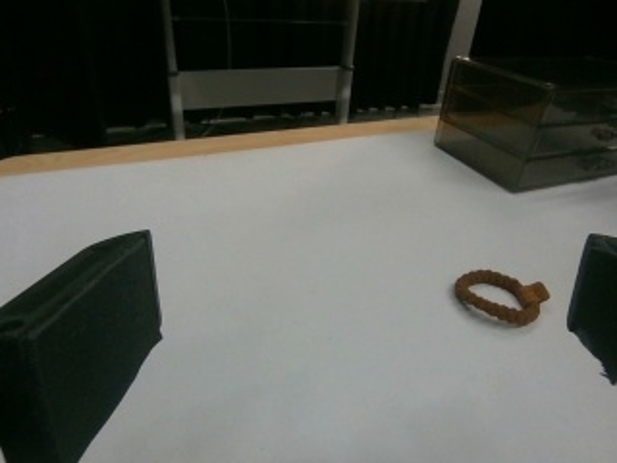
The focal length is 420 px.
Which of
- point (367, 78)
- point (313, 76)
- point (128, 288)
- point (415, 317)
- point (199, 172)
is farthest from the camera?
point (367, 78)

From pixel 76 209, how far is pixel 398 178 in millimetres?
291

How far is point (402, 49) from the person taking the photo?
2.363 metres

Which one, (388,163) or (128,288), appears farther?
(388,163)

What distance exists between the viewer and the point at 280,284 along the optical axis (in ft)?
0.909

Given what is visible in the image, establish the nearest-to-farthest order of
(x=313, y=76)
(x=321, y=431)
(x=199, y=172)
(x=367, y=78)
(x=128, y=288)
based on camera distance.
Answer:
1. (x=128, y=288)
2. (x=321, y=431)
3. (x=199, y=172)
4. (x=313, y=76)
5. (x=367, y=78)

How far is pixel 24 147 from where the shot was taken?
5.430 ft

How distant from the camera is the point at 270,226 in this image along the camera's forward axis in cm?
33.4

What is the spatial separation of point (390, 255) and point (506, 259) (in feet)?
0.296

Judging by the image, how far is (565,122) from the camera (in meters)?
0.383

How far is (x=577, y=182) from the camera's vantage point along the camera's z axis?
0.441 m

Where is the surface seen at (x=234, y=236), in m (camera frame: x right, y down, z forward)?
(-0.056, 0.004, 0.321)

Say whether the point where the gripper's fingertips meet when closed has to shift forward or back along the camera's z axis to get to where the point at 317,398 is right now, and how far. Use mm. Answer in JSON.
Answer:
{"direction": "forward", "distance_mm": 93}

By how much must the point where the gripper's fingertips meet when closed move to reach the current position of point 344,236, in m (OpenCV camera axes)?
(0.014, -0.004, 0.216)

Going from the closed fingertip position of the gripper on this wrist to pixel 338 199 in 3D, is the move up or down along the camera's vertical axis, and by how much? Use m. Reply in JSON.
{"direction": "up", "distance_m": 0.036}

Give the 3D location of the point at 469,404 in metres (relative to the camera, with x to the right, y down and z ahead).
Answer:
(0.081, 0.087, 0.207)

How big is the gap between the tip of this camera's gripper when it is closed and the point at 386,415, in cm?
12.1

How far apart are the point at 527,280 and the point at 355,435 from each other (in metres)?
0.179

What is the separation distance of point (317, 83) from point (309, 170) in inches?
64.44

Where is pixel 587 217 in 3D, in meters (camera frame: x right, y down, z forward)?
(0.260, -0.014, 0.379)

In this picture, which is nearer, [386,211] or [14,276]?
[14,276]

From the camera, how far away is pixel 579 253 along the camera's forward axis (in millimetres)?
324

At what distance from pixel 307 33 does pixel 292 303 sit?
208.6 cm

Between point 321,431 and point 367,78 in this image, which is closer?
point 321,431

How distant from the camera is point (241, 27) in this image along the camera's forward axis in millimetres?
1924

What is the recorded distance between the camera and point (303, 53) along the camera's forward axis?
211.6 cm

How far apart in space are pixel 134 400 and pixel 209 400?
3.5 centimetres
